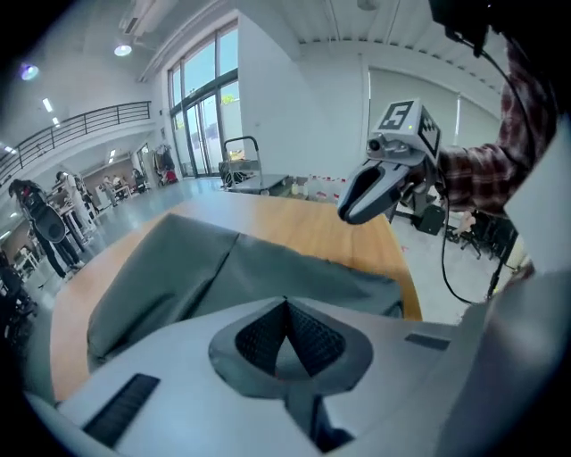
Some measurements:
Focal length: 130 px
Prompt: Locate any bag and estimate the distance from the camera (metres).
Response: (196, 268), 0.28 m

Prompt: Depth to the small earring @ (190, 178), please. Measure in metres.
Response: No small earring in this image

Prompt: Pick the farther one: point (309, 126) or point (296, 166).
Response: point (296, 166)

